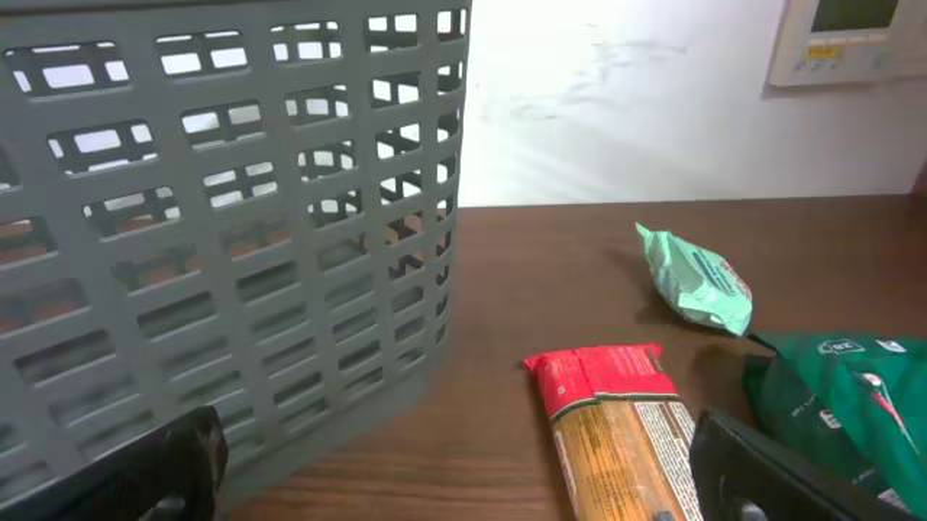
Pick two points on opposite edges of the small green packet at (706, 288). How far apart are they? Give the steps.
Real size ≈ 9.2 cm
Opposite edges: (646, 261), (751, 309)
Size in pixels = sqrt((751 - 646)^2 + (309 - 261)^2) = 115 px
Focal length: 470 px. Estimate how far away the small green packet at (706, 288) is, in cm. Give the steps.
Depth = focal length * real size / size in pixels = 470 * 9.2 / 115 = 37.6 cm
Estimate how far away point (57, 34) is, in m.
0.12
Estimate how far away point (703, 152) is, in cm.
58.5
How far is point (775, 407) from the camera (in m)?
0.26
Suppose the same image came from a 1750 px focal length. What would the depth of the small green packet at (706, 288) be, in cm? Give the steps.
Depth = focal length * real size / size in pixels = 1750 * 9.2 / 115 = 140.0 cm
